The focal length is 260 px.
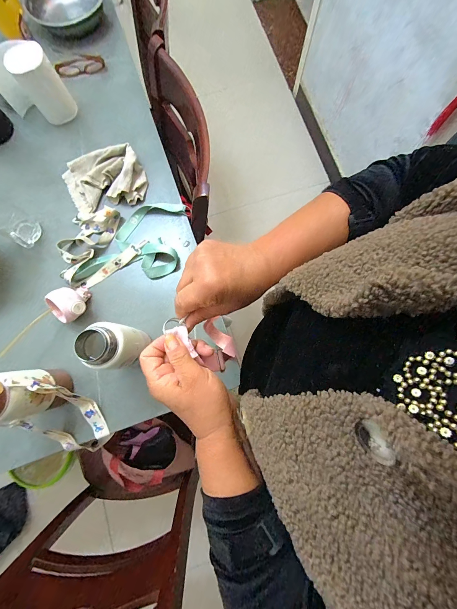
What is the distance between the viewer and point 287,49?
5.077 feet

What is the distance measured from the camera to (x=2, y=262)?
61.6cm

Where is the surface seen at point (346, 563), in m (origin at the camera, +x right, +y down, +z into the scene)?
(0.070, 0.154, 0.156)

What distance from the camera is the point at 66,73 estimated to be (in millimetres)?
690

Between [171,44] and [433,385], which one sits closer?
[433,385]

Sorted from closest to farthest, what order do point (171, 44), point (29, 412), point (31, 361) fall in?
point (29, 412) < point (31, 361) < point (171, 44)

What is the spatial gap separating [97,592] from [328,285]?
791 millimetres

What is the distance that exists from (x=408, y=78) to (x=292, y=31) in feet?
3.42

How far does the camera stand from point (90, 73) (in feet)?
2.26

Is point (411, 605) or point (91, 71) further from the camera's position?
point (91, 71)

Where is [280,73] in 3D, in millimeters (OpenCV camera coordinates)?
(286, -1274, 1446)

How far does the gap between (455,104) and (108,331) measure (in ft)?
3.88

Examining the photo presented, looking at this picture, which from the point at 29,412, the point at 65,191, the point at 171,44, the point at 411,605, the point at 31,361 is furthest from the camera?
the point at 171,44

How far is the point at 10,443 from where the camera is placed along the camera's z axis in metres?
0.55

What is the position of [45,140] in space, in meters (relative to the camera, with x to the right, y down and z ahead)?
(-0.473, -0.423, 0.677)

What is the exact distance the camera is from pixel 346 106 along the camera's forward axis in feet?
3.94

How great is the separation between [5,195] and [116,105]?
362 mm

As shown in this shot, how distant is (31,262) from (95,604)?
739 millimetres

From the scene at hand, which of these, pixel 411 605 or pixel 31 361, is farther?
pixel 31 361

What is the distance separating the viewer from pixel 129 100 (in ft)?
2.24

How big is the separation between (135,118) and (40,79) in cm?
20.1

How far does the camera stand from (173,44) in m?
1.53

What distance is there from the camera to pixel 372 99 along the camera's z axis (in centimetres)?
108.3
